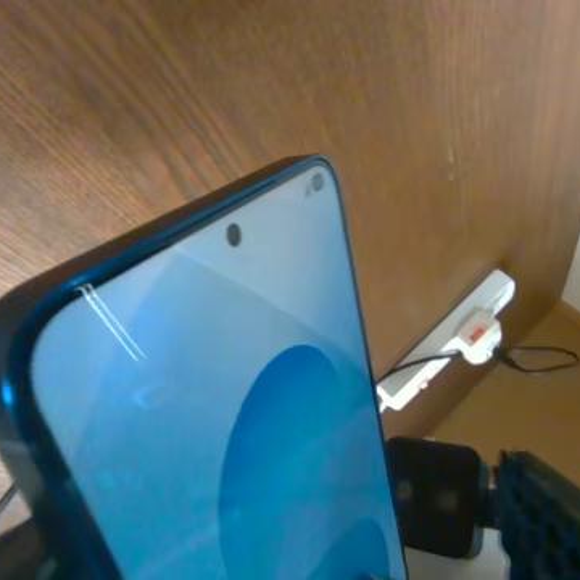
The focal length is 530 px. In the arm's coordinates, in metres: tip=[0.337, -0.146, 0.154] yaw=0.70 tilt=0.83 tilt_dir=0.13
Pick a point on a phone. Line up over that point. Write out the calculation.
Phone: at (171, 381)
Going straight down, the gripper lands at: (315, 448)
Error right in the image ~ -0.017 m
Error up in the image ~ 0.037 m
Image right, in the arm's axes = (cos(yaw), sin(yaw)) = (cos(0.70), sin(0.70)) = (0.765, 0.644)
Image up, in the arm's axes = (-sin(yaw), cos(yaw)) = (-0.644, 0.765)
Move = error right * image right + error up * image up = -0.017 * (0.765, 0.644) + 0.037 * (-0.644, 0.765) = (-0.037, 0.017) m
Target = tip + move = (0.337, -0.146) + (-0.037, 0.017) = (0.300, -0.129) m
Length of the move = sqrt((-0.037)**2 + 0.017**2) = 0.041 m
Lined up already (within 0.02 m)? 0.041 >= 0.02, so no
